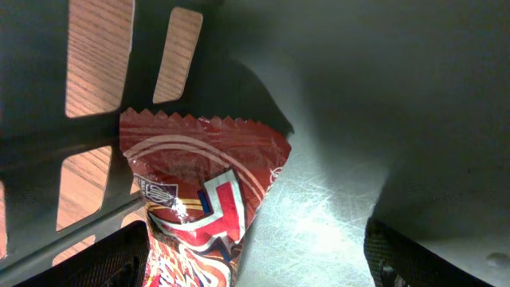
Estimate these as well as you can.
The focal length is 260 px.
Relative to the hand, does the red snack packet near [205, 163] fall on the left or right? left
